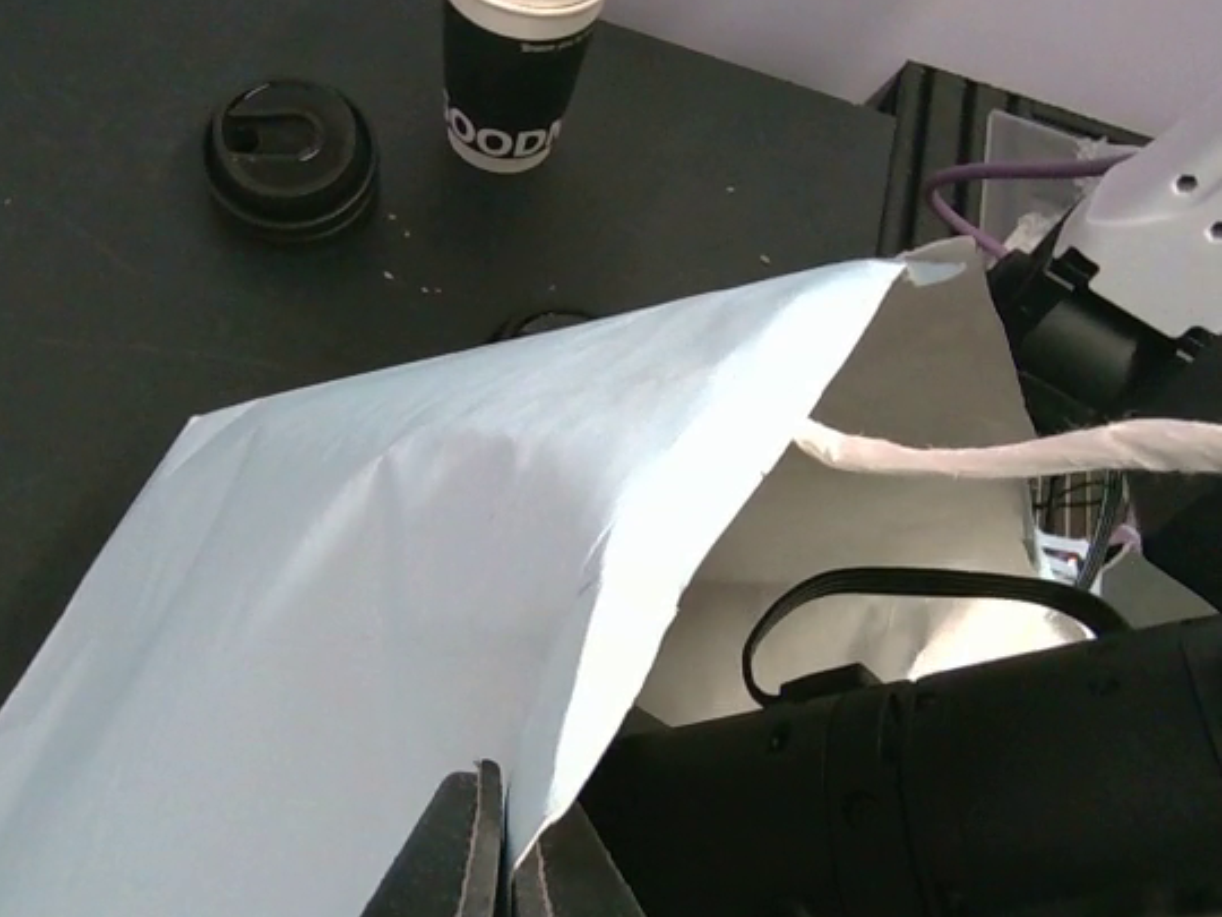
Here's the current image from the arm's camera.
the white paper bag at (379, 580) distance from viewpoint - 15.5 cm
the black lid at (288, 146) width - 8.2 cm
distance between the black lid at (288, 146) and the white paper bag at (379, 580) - 35.1 cm
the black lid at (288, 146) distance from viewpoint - 43.5 cm
